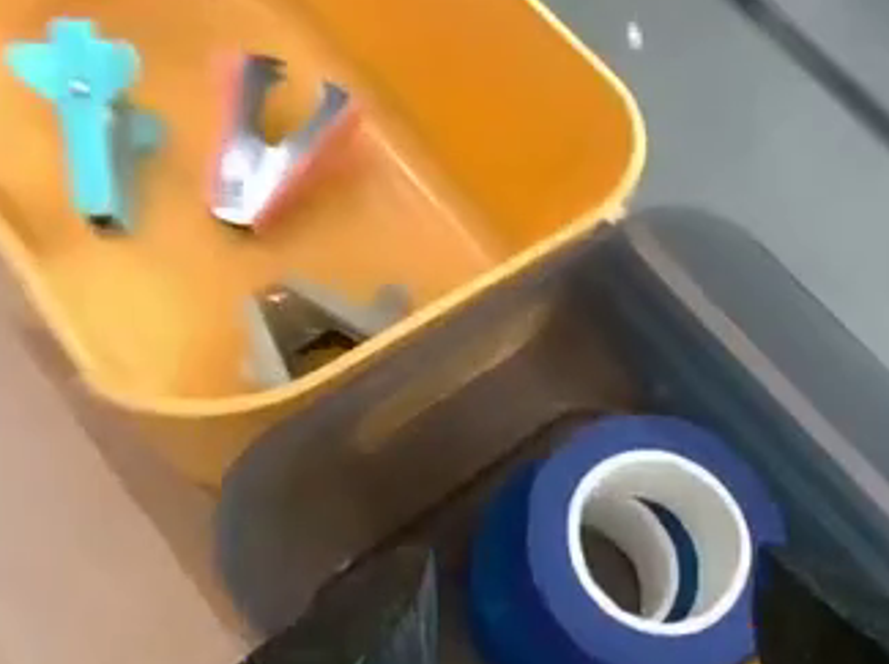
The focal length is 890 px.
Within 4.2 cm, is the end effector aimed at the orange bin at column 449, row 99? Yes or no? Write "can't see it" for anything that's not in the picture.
No.
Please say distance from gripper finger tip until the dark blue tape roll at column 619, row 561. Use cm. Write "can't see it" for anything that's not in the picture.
Approximately 14.0 cm.
